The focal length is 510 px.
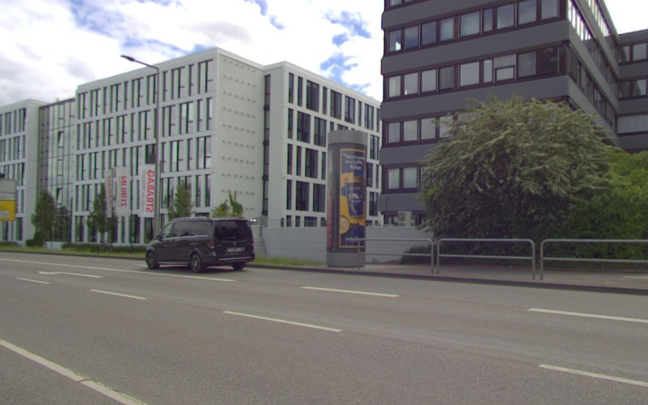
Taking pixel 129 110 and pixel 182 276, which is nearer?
pixel 182 276

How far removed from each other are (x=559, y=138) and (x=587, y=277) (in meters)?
6.83

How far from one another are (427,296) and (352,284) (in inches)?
132

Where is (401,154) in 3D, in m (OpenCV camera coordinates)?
(5.68, -3.42, 36.71)

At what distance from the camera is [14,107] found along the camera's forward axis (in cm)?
7521

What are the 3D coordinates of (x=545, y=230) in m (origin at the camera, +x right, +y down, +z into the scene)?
(7.27, 0.89, 16.11)

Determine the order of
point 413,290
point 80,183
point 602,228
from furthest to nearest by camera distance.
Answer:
point 80,183 > point 602,228 > point 413,290

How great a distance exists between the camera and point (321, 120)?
56.7 metres

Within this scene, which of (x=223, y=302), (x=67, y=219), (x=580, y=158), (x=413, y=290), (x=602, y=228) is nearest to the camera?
(x=223, y=302)

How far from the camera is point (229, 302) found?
10617 mm

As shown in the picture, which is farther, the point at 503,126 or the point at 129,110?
the point at 129,110

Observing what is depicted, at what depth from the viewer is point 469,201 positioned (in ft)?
59.6

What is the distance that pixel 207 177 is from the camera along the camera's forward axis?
164 ft

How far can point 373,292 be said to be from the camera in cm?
1145

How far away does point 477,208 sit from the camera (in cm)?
1784

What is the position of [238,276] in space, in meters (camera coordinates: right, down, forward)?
(-2.68, 2.31, 16.64)

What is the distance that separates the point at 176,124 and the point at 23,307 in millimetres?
43580

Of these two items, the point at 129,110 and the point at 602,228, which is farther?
the point at 129,110

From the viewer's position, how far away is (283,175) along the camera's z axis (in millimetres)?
51522

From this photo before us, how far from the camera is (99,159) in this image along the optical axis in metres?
60.8

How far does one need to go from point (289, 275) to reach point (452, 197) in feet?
23.7

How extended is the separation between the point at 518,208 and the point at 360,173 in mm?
5651

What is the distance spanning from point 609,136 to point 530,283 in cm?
775
